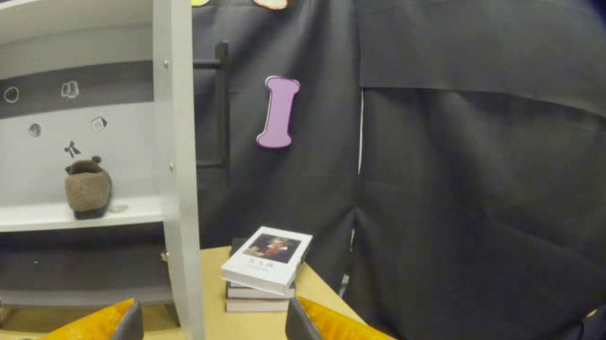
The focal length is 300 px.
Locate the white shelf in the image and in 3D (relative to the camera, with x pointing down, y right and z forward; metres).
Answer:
(28,216), at (0.088, -0.471, 0.338)

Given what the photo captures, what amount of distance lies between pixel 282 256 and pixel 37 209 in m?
0.591

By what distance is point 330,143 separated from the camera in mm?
1211

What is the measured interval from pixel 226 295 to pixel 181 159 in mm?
565

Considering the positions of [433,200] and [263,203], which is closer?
[433,200]

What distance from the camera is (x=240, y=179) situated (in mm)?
1064

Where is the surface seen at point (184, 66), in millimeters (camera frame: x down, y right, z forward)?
(-86, -79, 184)

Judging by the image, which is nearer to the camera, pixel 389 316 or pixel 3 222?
pixel 3 222

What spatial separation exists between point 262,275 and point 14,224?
540 millimetres

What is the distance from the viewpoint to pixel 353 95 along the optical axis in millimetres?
1229

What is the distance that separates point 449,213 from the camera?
3.060 feet

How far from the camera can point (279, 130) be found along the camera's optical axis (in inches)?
43.49

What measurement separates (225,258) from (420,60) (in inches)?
40.69

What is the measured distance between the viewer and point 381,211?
1.214 metres

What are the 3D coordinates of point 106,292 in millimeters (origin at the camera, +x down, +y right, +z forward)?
(277, -367, 430)

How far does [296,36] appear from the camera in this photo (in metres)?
1.072

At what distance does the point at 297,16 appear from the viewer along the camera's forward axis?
1069 millimetres
